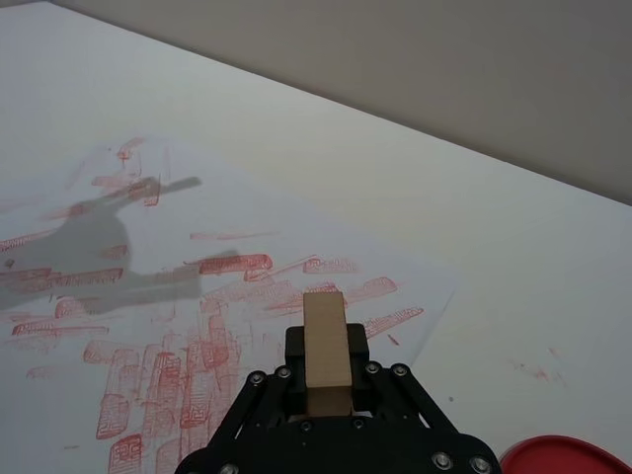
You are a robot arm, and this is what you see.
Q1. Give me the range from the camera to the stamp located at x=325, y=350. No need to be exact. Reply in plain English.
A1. 0.15 metres.

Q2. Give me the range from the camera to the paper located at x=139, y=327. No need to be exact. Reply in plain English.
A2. 0.19 metres.

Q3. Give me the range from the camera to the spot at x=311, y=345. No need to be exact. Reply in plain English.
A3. 0.15 metres.

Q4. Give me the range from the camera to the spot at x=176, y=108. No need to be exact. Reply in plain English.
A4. 0.36 metres.

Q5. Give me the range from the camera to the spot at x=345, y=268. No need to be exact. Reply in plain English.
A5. 0.23 metres.

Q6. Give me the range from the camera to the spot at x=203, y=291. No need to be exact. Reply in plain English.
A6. 0.21 metres.

